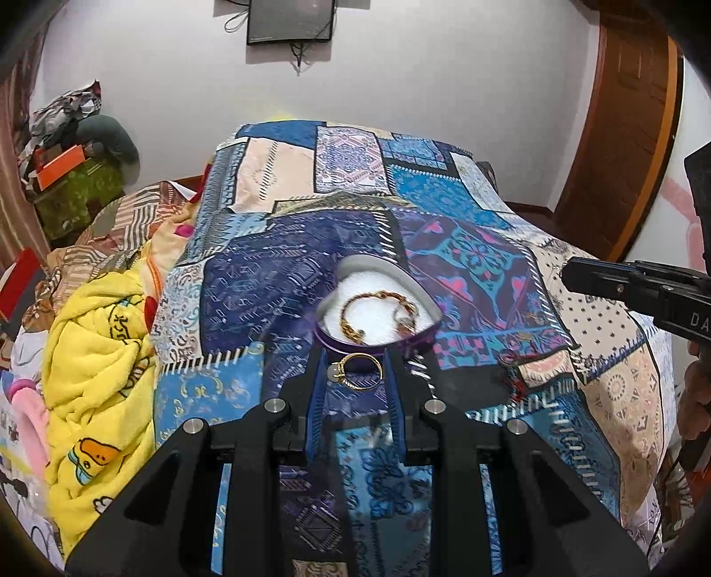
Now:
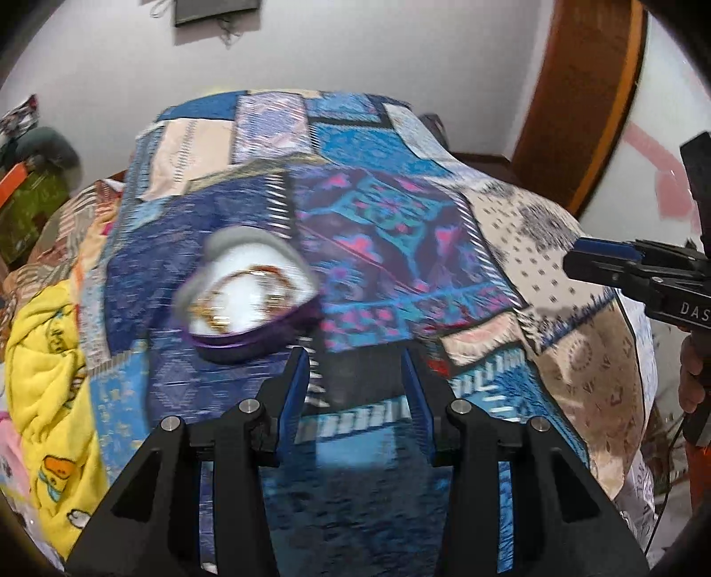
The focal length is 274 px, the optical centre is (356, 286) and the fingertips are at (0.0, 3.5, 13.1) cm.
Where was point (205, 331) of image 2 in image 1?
[341, 342]
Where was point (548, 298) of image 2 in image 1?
[593, 340]
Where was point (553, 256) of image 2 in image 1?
[599, 306]
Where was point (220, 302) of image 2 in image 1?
[354, 319]
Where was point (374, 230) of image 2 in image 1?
[468, 274]
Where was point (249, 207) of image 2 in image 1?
[362, 238]
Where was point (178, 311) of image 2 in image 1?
[303, 321]
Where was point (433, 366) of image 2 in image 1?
[513, 386]
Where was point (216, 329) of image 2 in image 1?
[351, 342]
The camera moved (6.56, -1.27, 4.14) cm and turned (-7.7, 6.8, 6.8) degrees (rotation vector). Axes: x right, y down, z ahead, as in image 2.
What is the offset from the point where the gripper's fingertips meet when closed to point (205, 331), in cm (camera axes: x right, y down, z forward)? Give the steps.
Match in image 1: (341, 342)
Lens distortion: too large to triangulate
Depth by eye ~ 15.0 cm
Right of the camera ~ -9.5 cm
Down from the camera ~ 2.8 cm
Offset = (right, down, depth) - fingertips = (-9.5, 2.8, 15.0) - (0.0, 3.5, 13.1) = (-9.5, -0.7, 1.9) cm
Between the fingers? no
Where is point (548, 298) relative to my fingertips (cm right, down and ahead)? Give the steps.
Match in image 1: (593, 340)
Lens distortion: too large to triangulate
Depth by eye ~ 22.4 cm
Right of the camera ~ 19.1 cm
Down from the camera ~ 1.2 cm
Offset = (right, down, depth) - fingertips = (19.1, 1.2, 22.4) - (0.0, 3.5, 13.1) = (19.1, -2.3, 9.3) cm
Between the fingers? no
